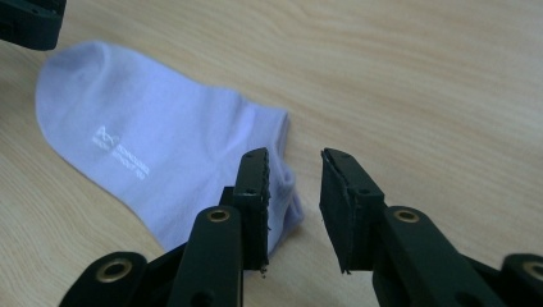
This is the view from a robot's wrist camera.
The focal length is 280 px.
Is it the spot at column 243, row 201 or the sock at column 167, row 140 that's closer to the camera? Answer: spot at column 243, row 201
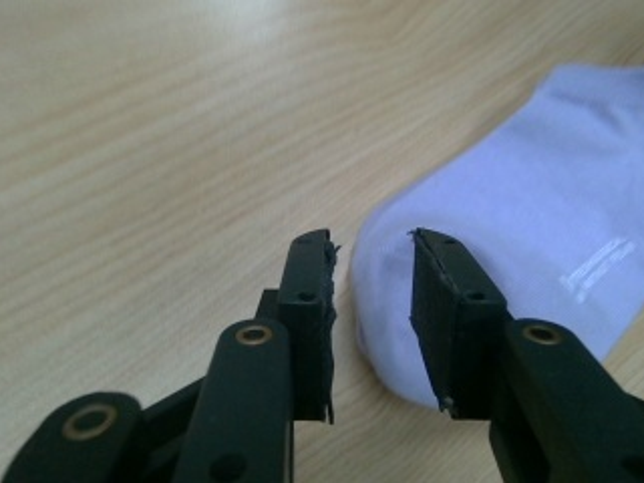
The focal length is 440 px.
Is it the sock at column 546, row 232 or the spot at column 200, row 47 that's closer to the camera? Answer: sock at column 546, row 232
